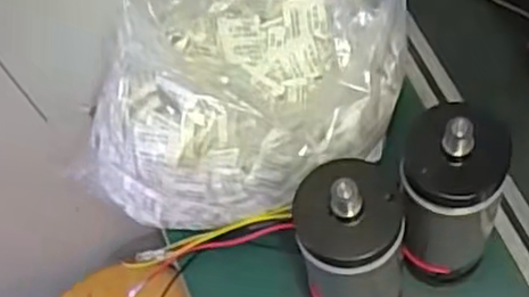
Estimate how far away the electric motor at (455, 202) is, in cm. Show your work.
Opposite edges: (473, 106), (425, 279)
True size ≈ 15.0 cm
Apparent size = √((473 − 425)² + (279 − 106)²) = 180 px
Focal length ≈ 760 px
Depth = focal length × true size / apparent size = 760 × 15.0 / 180 = 63.3 cm
